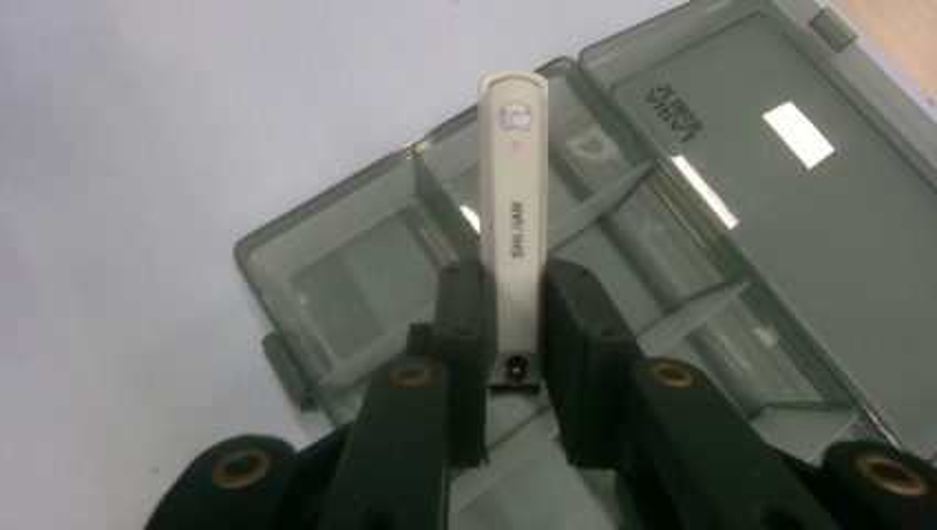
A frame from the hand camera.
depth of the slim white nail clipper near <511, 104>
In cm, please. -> Close to 8 cm.
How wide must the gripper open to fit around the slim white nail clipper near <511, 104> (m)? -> Probably around 0.01 m.
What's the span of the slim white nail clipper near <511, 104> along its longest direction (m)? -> around 0.06 m
